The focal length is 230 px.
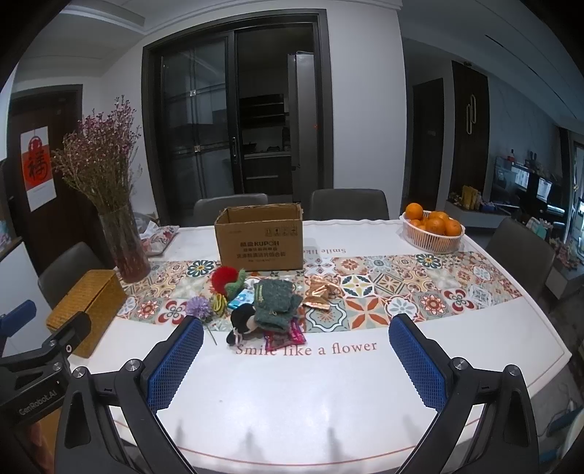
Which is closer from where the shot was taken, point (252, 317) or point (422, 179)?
point (252, 317)

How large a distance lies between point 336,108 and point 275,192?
234.1cm

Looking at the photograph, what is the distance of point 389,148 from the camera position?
1491 mm

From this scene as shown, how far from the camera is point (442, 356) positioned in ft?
0.232

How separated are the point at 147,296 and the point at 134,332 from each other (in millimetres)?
144

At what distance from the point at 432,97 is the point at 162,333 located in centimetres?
367.2

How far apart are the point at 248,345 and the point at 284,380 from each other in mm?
106

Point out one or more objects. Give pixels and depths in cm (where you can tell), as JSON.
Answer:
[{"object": "woven lidded basket", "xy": [87, 308]}, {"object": "red pompom", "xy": [223, 278], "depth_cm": 50.8}, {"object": "gold foil wrapper", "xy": [319, 293], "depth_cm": 49.3}, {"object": "open cardboard box", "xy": [261, 236], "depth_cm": 57.1}, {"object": "purple flower", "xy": [198, 306], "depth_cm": 43.5}]

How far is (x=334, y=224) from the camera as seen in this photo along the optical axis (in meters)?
0.908

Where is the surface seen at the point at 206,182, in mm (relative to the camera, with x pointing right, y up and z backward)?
(-763, 592, -1771)

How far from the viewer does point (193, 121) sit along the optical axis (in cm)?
149.0

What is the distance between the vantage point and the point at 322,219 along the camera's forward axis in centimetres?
97.0

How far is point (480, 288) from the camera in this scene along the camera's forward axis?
488 mm

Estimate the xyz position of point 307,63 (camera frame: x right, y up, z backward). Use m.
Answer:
(0.102, 1.533, -1.362)

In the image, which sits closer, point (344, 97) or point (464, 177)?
point (344, 97)

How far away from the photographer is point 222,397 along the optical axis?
1.006 feet

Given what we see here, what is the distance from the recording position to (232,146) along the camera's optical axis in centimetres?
158.6

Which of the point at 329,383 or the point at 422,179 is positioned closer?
the point at 329,383
